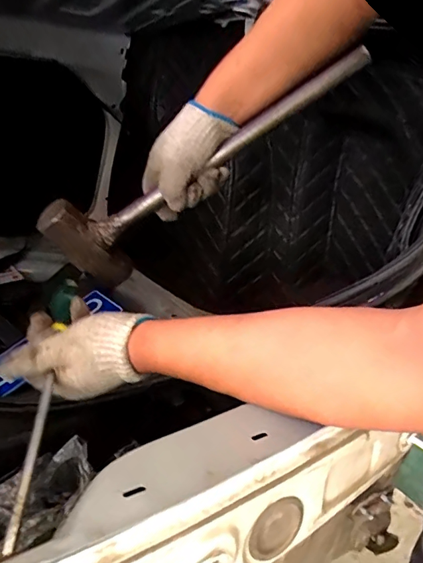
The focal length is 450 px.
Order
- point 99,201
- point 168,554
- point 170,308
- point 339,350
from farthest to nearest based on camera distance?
point 99,201, point 170,308, point 339,350, point 168,554

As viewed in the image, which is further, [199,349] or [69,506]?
[69,506]

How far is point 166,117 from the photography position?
1.012 m

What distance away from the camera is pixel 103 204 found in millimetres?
1323

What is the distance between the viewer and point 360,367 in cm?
30.8

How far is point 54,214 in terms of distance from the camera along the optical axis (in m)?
0.556

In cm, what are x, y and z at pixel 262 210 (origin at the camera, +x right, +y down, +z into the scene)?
(10.0, -13.7, 87.7)

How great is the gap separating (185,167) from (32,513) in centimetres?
42.8

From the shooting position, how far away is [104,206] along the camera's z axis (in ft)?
4.344

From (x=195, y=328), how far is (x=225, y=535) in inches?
6.58

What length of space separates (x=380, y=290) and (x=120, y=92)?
2.765ft

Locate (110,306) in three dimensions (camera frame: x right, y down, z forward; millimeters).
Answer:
(-219, 54, 978)

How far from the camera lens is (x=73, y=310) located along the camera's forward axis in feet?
1.576

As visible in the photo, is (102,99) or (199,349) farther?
(102,99)

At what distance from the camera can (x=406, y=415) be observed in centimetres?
29.0

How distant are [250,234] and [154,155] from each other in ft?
1.218

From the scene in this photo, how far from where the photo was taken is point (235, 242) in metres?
0.884

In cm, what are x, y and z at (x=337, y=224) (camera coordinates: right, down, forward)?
(24.0, -10.8, 85.8)

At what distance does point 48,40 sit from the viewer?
870 millimetres

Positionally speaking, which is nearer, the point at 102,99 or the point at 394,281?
the point at 394,281

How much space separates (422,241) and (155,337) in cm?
28.6

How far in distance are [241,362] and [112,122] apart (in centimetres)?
93.8

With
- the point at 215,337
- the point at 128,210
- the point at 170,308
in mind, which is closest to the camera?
the point at 215,337
